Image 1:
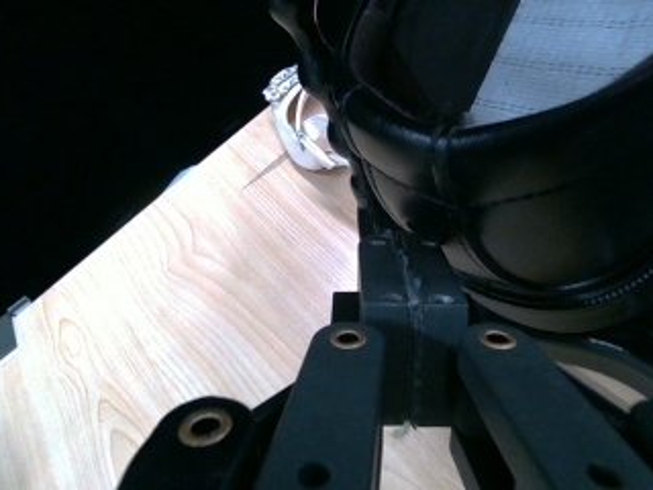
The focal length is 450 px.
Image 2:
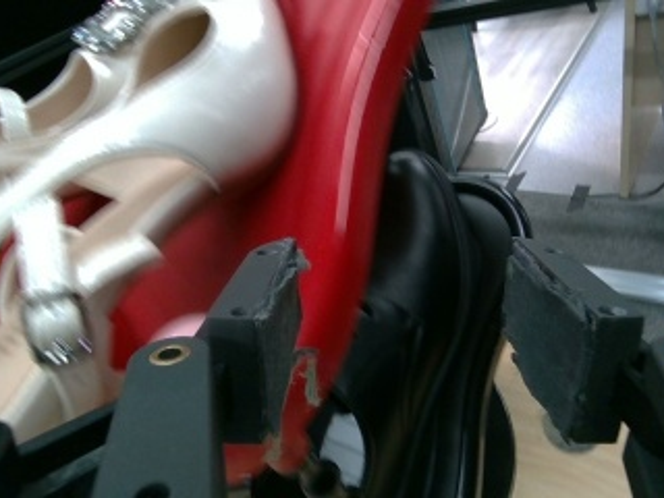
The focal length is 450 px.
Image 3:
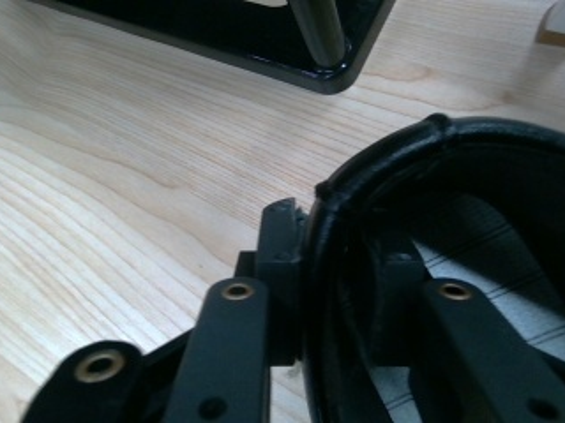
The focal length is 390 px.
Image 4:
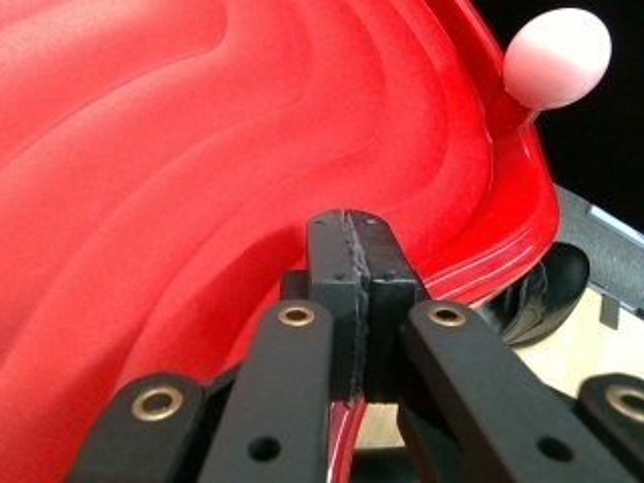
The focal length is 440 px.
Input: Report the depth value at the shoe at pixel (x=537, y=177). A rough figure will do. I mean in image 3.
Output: Approx. 87 millimetres
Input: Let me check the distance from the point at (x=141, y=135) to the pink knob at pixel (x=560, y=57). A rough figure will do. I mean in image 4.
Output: Approx. 132 millimetres
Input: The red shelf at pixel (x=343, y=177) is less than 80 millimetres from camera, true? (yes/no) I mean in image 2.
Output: No
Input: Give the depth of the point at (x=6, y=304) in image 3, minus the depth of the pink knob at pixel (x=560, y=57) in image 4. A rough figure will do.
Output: 62 millimetres
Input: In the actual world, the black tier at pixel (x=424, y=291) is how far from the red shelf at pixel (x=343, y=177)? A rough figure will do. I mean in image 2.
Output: Approx. 154 millimetres
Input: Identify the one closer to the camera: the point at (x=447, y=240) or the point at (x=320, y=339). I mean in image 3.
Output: The point at (x=320, y=339)
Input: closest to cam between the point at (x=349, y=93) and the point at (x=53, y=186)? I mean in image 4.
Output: The point at (x=53, y=186)
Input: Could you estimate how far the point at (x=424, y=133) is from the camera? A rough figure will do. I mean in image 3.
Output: Approx. 75 millimetres
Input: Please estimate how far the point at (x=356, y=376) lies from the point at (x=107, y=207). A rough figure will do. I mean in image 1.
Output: Approx. 542 millimetres
